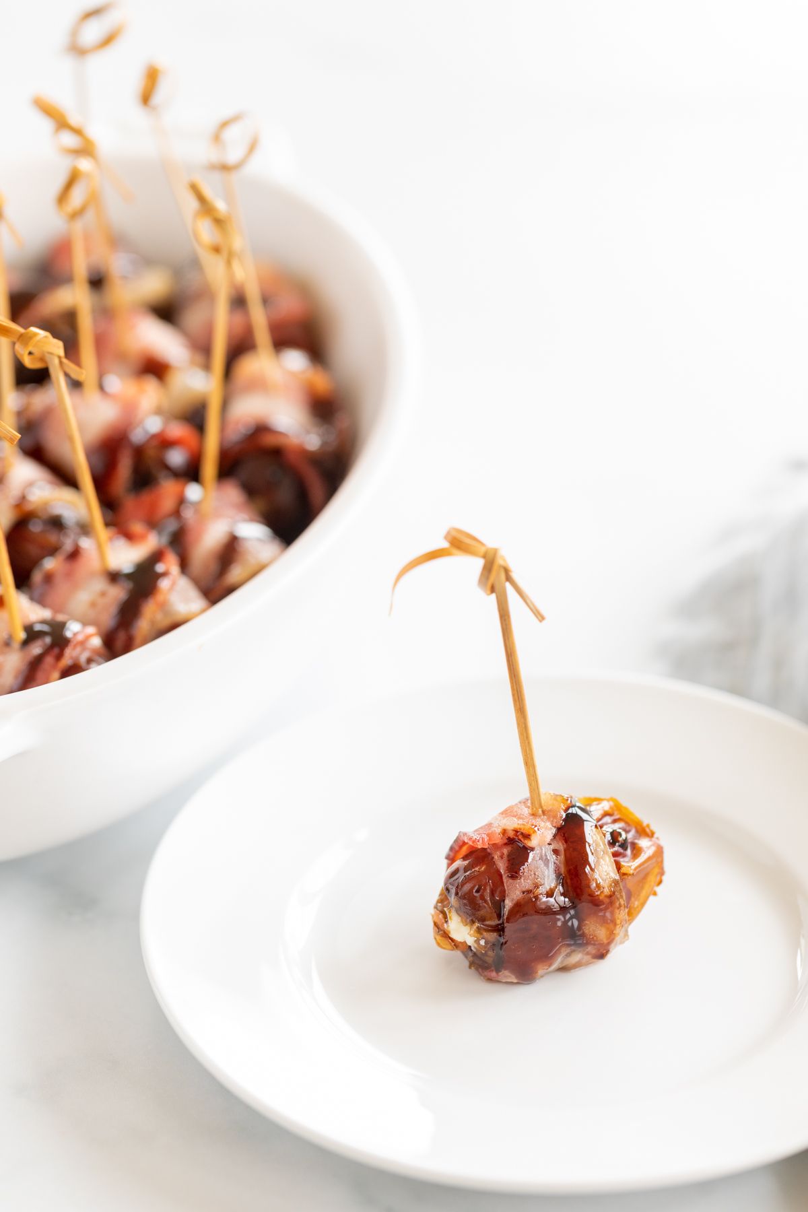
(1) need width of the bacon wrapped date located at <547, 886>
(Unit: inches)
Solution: Just about 1.3 inches.
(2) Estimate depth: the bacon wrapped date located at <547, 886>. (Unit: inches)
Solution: Close to 14.5 inches.
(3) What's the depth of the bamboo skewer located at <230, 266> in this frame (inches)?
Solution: Somewhere near 18.3 inches.
